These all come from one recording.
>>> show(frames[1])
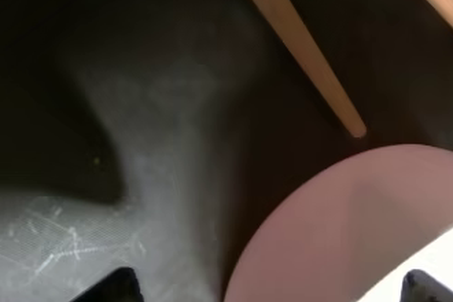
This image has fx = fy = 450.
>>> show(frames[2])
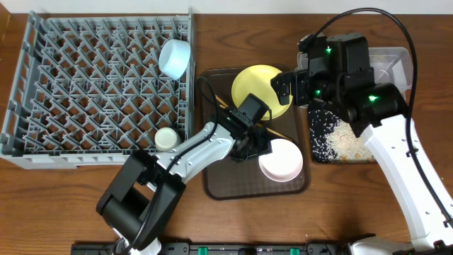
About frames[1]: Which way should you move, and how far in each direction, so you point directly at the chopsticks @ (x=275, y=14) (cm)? right by 0.3 and up by 5.3
